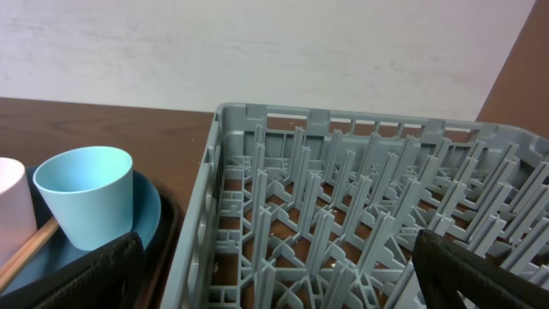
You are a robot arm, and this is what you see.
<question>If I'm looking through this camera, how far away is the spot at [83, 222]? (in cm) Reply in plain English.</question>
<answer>24.2 centimeters or so.</answer>
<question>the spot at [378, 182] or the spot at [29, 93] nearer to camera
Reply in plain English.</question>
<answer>It's the spot at [378, 182].</answer>
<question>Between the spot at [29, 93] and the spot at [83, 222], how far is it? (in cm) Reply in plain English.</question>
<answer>Around 49.0 centimeters, point to point.</answer>
